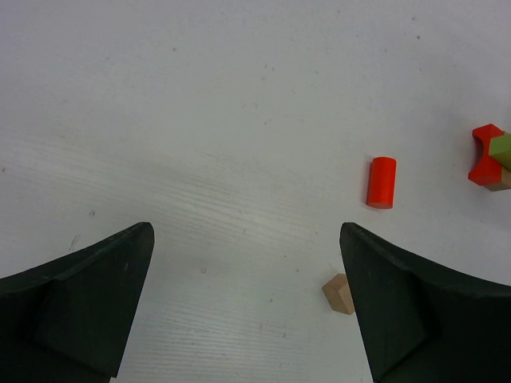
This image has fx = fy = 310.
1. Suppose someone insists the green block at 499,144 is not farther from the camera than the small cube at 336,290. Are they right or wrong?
Wrong
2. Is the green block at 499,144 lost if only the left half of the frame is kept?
Yes
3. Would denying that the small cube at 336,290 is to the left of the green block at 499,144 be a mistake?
Yes
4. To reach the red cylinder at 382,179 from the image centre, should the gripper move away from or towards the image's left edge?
Away from
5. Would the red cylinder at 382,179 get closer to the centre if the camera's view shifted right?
Yes
